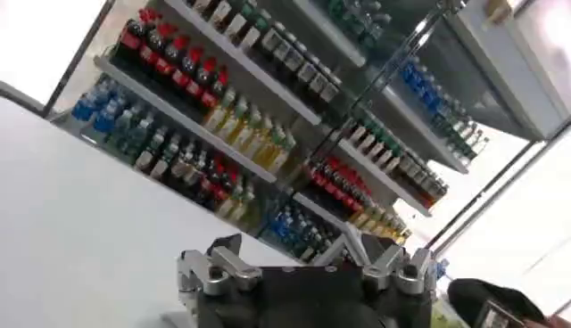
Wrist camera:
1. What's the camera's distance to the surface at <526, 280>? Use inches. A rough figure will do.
Around 110 in.
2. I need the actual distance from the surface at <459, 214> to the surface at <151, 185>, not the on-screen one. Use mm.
Around 1725 mm.
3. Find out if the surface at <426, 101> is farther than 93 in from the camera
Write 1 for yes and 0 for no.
0
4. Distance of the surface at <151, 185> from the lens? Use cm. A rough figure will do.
Around 56 cm.
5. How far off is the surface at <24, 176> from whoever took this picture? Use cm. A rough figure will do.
Around 38 cm.
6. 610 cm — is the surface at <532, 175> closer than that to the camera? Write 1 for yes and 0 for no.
1
